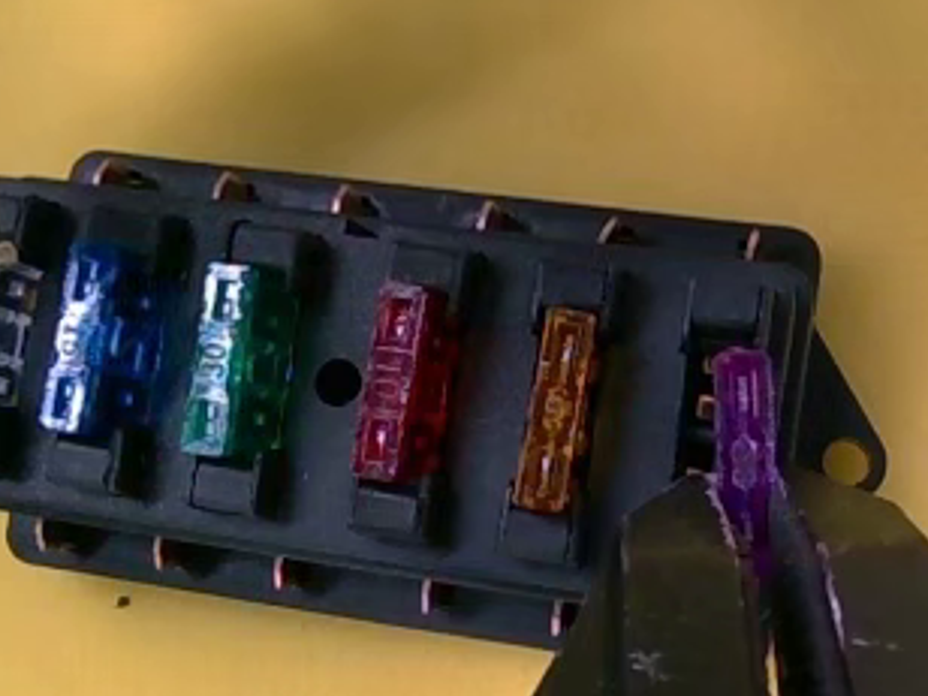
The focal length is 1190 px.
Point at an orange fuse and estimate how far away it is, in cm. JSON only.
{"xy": [567, 344], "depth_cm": 11.8}
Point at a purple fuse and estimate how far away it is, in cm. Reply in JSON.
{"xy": [742, 369], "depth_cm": 10.5}
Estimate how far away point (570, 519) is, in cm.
11.8
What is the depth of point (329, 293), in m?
0.13
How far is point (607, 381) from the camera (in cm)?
12.1
